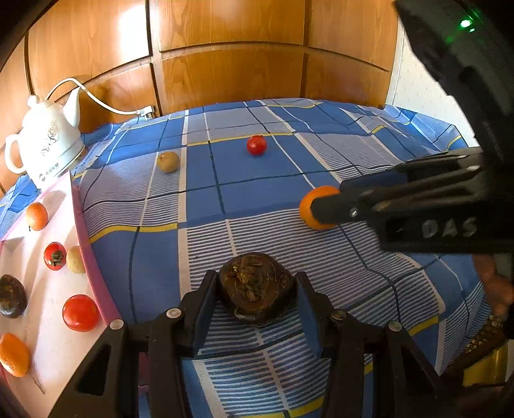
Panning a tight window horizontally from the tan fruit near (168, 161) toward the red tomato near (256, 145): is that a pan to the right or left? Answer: right
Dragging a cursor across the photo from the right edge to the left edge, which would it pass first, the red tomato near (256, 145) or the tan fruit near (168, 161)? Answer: the red tomato
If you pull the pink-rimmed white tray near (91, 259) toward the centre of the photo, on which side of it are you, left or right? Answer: right
